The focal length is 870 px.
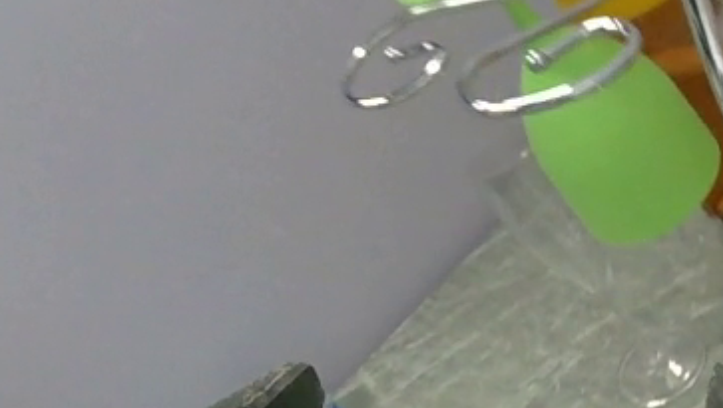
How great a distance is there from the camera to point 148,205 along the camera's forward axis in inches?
30.88

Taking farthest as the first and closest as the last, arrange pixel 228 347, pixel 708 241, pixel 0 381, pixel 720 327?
pixel 228 347 > pixel 0 381 > pixel 708 241 > pixel 720 327

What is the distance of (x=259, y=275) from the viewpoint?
2.710 feet

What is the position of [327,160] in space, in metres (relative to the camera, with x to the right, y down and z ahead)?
(-0.027, -0.039, 0.832)

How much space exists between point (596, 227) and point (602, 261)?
107 millimetres

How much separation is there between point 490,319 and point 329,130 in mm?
230

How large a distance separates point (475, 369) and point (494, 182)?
10.90 inches

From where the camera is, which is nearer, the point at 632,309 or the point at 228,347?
the point at 632,309

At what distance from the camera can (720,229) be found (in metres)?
0.646

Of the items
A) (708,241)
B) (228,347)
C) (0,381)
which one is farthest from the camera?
(228,347)

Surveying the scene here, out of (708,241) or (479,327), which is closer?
(708,241)

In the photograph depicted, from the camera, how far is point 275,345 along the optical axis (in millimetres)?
840

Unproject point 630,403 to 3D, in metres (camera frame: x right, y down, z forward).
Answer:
(0.186, 0.138, 0.572)

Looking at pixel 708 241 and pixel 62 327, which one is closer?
pixel 708 241

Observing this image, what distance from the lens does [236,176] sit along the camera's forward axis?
806mm

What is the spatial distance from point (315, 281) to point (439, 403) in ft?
0.613

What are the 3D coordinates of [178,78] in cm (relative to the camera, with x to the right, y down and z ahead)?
(-14.6, -10.2, 77.9)

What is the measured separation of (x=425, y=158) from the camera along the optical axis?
0.867 meters

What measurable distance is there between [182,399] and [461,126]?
1.207 ft

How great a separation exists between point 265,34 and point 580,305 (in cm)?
36.0

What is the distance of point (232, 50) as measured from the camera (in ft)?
2.590

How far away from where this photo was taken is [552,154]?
1.347 feet

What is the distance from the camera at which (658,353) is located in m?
0.588
